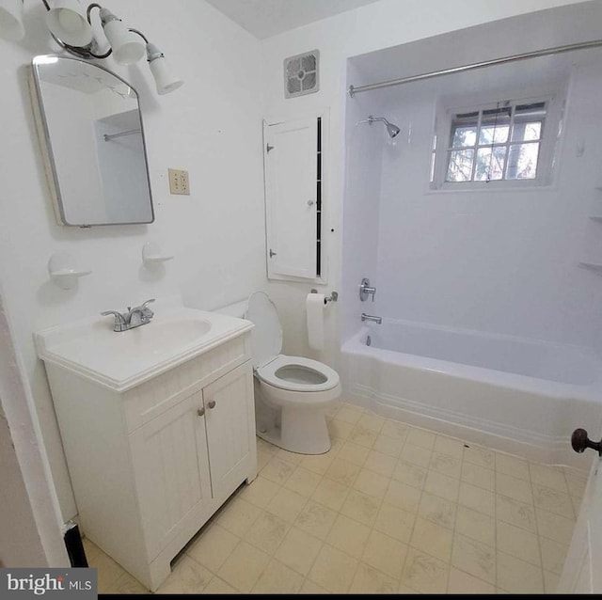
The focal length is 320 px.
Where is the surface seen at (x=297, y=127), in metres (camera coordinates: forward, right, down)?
(1.95, -0.02, -1.04)

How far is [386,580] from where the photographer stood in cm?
116

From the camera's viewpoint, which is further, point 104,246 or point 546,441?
point 546,441

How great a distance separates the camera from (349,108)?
6.21ft

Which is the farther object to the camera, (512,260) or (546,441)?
(512,260)

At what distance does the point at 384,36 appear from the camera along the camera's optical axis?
166 cm

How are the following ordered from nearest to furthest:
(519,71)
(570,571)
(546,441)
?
(570,571)
(546,441)
(519,71)

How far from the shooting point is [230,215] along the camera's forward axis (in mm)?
1926

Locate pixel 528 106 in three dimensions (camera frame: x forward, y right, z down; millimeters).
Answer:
(2201, 1543, -1313)

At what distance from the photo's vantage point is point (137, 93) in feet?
4.47

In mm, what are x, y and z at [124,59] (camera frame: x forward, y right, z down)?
(1186, -645, -879)

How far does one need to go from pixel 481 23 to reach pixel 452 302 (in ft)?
5.55

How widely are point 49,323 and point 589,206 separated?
293 cm

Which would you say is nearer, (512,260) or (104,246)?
(104,246)

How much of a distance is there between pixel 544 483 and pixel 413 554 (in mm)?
806

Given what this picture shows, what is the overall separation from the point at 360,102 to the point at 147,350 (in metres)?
1.92

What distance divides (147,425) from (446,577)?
118cm

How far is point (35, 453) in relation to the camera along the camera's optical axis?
0.37m

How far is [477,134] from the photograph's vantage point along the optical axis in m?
2.36

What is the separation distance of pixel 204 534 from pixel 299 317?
132cm

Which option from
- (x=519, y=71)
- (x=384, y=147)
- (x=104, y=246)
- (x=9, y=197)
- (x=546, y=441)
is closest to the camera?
(x=9, y=197)

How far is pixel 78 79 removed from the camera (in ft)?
3.80

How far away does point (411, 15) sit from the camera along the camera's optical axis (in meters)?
1.58
